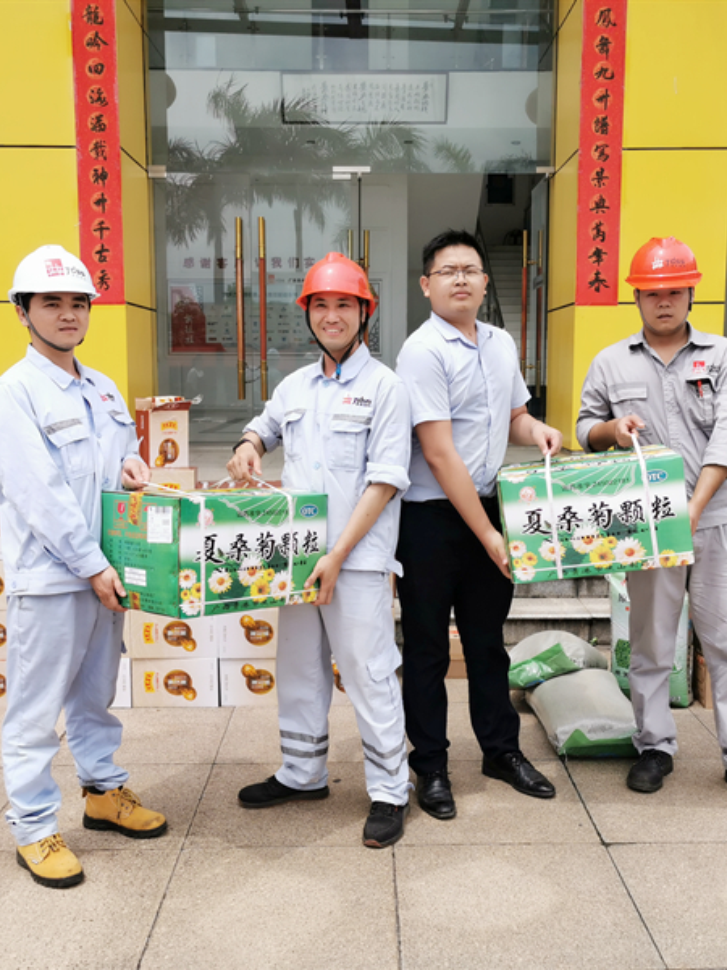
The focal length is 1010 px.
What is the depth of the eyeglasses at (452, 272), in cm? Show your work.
Edge pixels: (427, 274), (484, 274)
Physical size ≈ 16.7 cm
Size in pixels = 484 - 427 = 57 px
Distance from the camera = focal length * physical size / size in pixels = 1010 * 16.7 / 57 = 295.9 cm
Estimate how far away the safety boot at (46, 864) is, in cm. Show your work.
Edge pixels: (20, 865), (69, 849)
Physical size ≈ 13.9 cm
Size in pixels = sqrt((69 - 20)^2 + (865 - 849)^2) = 52 px
Distance from the camera = focal length * physical size / size in pixels = 1010 * 13.9 / 52 = 270.0 cm
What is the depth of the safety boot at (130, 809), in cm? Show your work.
Edge pixels: (85, 803), (166, 819)
Physical size ≈ 24.3 cm
Size in pixels = sqrt((166 - 85)^2 + (819 - 803)^2) = 83 px
Distance from the camera = focal length * physical size / size in pixels = 1010 * 24.3 / 83 = 295.7 cm
